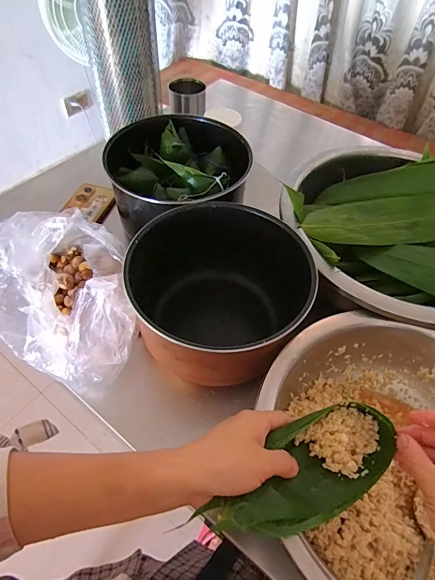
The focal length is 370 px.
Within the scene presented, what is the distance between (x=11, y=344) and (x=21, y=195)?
0.380 metres

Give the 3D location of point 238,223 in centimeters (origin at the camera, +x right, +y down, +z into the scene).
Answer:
(3.2, -10.4, 58.5)

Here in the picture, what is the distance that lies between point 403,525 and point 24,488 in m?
0.371

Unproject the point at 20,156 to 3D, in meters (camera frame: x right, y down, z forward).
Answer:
(-0.801, -0.540, 1.518)

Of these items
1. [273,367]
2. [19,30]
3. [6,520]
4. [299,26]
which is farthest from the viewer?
[299,26]

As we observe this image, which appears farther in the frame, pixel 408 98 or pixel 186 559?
pixel 408 98

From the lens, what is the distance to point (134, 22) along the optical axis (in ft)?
1.921

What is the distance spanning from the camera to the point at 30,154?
60.81 inches

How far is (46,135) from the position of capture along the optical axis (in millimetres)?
1543

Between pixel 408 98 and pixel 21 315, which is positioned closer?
pixel 21 315

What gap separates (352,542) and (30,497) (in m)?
0.276

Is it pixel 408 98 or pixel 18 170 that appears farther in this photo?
pixel 18 170

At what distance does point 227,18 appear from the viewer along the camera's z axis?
4.891ft

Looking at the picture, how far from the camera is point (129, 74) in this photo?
643mm

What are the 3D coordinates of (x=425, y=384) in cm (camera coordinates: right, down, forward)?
(27.4, 12.4, 49.2)

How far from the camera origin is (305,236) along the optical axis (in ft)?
1.695

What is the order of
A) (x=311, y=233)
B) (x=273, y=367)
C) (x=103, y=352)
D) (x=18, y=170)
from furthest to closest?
(x=18, y=170), (x=311, y=233), (x=103, y=352), (x=273, y=367)

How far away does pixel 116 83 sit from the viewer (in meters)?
0.649

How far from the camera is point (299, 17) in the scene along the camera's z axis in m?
1.382

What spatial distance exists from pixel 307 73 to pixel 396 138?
414 mm

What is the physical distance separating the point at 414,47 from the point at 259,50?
0.626 meters

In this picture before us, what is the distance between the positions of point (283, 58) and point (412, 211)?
118.6 centimetres

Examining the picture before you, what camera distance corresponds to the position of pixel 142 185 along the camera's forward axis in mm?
617
